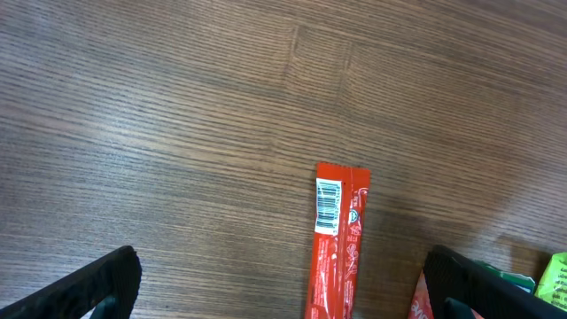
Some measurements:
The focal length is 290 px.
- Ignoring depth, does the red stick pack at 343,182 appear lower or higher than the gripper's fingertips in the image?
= higher
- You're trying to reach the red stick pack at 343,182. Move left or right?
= right
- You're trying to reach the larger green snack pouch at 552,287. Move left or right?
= right
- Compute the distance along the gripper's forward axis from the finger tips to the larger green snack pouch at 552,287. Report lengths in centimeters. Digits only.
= 6.4
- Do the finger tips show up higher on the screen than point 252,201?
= no
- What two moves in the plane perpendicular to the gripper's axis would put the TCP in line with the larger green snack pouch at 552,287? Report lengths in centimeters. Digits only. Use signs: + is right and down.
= [18.0, 8.9]
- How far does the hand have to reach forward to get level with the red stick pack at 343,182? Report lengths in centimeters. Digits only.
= 8.3
